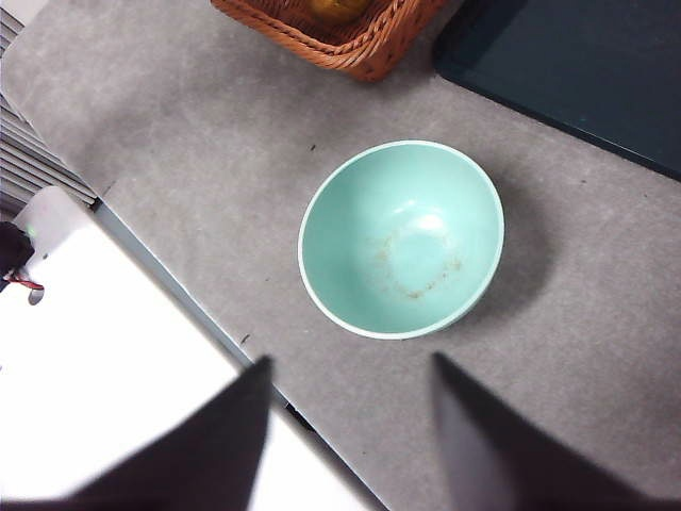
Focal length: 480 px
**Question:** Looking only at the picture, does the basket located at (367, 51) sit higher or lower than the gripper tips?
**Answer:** higher

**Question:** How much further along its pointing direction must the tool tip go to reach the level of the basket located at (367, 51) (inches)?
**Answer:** around 9.4 in

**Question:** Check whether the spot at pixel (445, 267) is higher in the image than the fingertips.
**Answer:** yes

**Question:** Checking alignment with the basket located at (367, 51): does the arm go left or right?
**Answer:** right

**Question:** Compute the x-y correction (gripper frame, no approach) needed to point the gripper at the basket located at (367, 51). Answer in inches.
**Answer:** right: 0.5 in, then up: 3.2 in

